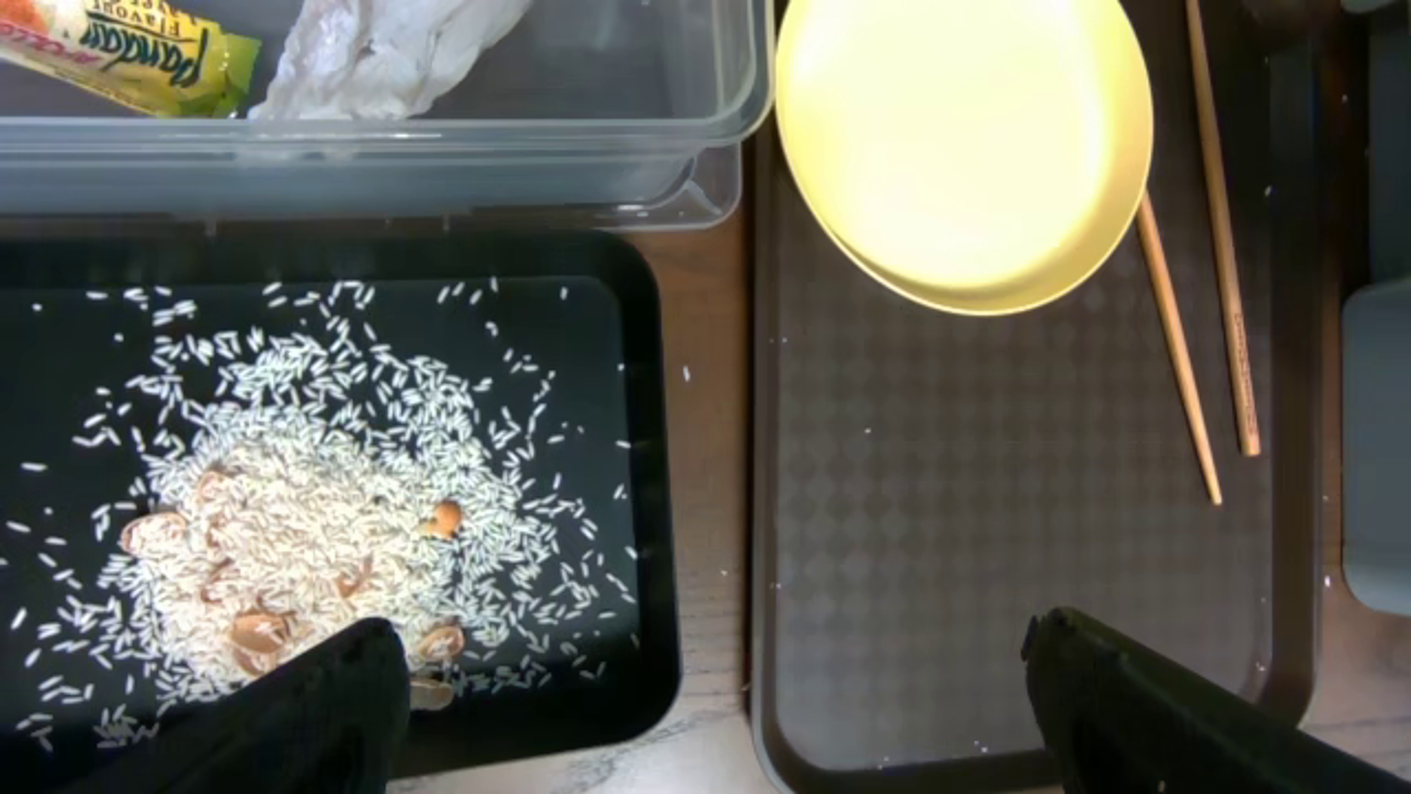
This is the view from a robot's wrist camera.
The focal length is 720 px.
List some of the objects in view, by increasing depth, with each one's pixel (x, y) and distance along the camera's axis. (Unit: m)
white plastic bag: [340, 58]; 0.240 m
yellow snack packet: [146, 56]; 0.244 m
garlic clove: [259, 634]; 0.264 m
white rice pile: [329, 481]; 0.271 m
garlic clove: [426, 693]; 0.276 m
garlic clove: [448, 642]; 0.279 m
black tray: [585, 305]; 0.294 m
clear plastic container: [622, 113]; 0.299 m
brown tray: [929, 486]; 0.328 m
yellow bowl: [979, 157]; 0.334 m
wooden chopstick: [1149, 232]; 0.351 m
wooden chopstick: [1235, 334]; 0.363 m

